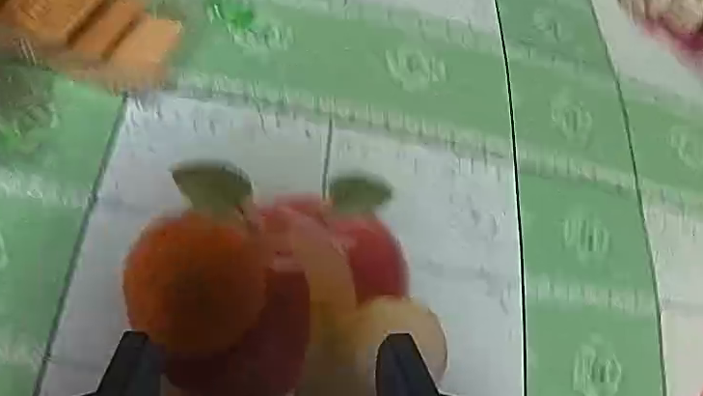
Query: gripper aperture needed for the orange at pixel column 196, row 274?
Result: 39 mm
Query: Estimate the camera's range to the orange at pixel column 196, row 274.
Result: 164 mm
